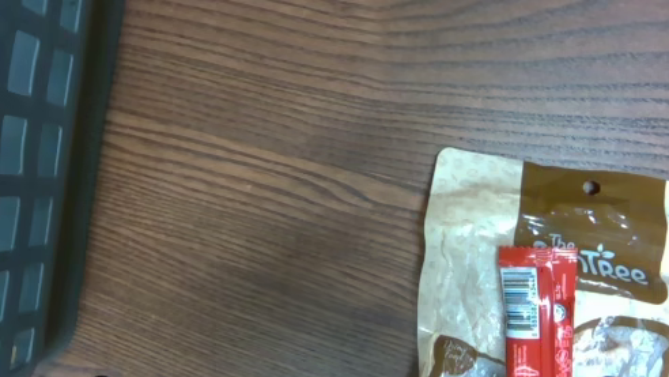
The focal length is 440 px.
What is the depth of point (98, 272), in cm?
28.2
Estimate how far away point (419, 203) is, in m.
0.244
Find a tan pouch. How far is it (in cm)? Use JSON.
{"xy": [660, 232], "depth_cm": 21.0}
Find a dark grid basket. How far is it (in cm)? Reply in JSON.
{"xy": [12, 60], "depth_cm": 18.6}
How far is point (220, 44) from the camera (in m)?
0.257
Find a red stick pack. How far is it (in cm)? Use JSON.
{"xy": [539, 270], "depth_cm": 20.3}
